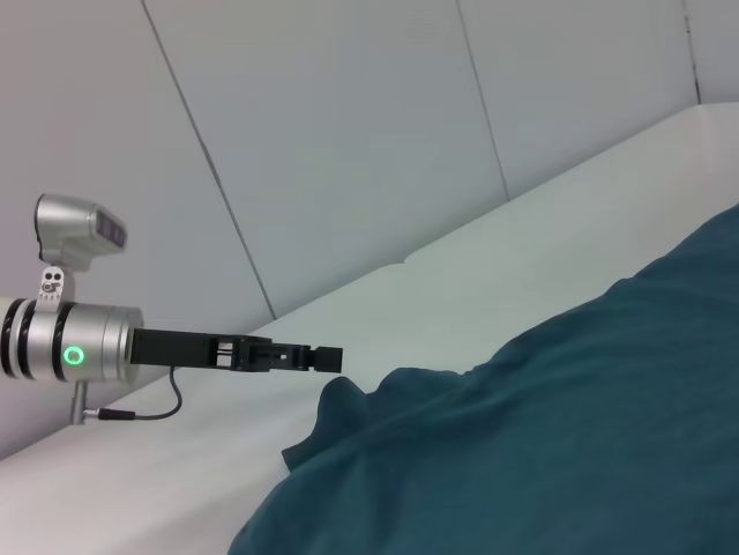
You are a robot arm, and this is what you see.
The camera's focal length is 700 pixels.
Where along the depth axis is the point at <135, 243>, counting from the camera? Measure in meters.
Close to 0.803 m.

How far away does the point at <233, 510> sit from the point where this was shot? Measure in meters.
The camera is 0.532 m from the point at <233, 510>.

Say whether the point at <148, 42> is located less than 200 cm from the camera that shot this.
yep

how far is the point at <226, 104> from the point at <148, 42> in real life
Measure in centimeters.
About 10.5 cm apart.

